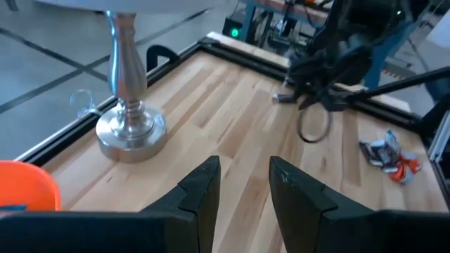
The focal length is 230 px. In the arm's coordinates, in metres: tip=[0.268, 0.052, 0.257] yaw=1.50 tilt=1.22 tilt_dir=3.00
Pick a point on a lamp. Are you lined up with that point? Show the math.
Lamp: at (131, 127)
Where the gripper would land, going straight down: below the image
Gap right in the image ≈ -0.147 m
Gap up in the image ≈ 0.242 m
Image right, in the arm's axes = (cos(yaw), sin(yaw)) = (cos(1.50), sin(1.50)) = (0.071, 0.997)
Image up, in the arm's axes = (-sin(yaw), cos(yaw)) = (-0.997, 0.071)
Move = gap right × image right + gap up × image up = -0.147 × (0.071, 0.997) + 0.242 × (-0.997, 0.071) = (-0.252, -0.129) m
Target = tip + move = (0.268, 0.052) + (-0.252, -0.129) = (0.016, -0.077) m
Length of the move = √((-0.252)² + (-0.129)²) = 0.283 m
Lined up (within 0.02 m)? 0.283 ≥ 0.02, so no
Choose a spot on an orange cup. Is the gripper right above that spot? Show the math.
Orange cup: at (29, 185)
Where the gripper would land, going straight down: below the image
Gap right in the image ≈ -0.216 m
Gap up in the image ≈ 0.088 m
Image right, in the arm's axes = (cos(yaw), sin(yaw)) = (cos(1.50), sin(1.50)) = (0.071, 0.997)
Image up, in the arm's axes = (-sin(yaw), cos(yaw)) = (-0.997, 0.071)
Move = gap right × image right + gap up × image up = -0.216 × (0.071, 0.997) + 0.088 × (-0.997, 0.071) = (-0.103, -0.209) m
Target = tip + move = (0.268, 0.052) + (-0.103, -0.209) = (0.165, -0.157) m
Length of the move = √((-0.103)² + (-0.209)²) = 0.233 m
Lined up (within 0.02 m)? 0.233 ≥ 0.02, so no
